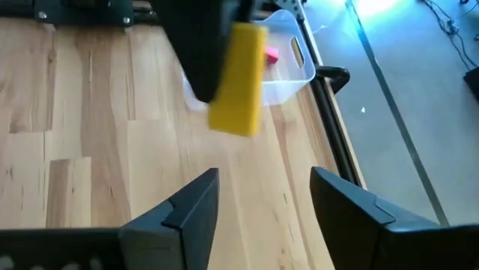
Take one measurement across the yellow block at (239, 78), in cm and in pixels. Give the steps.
True size: about 5.8 cm
Opposite edges: (231, 133), (249, 23)
Size in the image = sqrt((249 - 231)^2 + (133 - 23)^2) = 111 px
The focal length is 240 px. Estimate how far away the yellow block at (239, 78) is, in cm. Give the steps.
Distance from the camera = focal length * true size / size in the image = 240 * 5.8 / 111 = 12.5 cm
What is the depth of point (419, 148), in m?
1.711
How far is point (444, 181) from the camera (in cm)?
166.4
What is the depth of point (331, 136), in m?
0.422
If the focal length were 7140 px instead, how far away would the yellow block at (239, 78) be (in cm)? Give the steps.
Distance from the camera = focal length * true size / size in the image = 7140 * 5.8 / 111 = 373.1 cm
